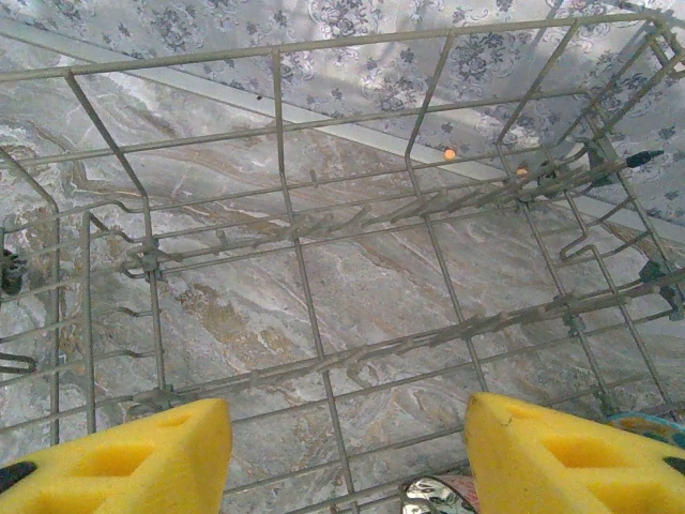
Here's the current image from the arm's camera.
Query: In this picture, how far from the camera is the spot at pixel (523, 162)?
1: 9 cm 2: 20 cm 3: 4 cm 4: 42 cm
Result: 4
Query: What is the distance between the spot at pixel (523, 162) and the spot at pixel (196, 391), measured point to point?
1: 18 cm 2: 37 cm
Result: 2
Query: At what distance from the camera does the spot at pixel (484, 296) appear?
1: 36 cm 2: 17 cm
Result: 1
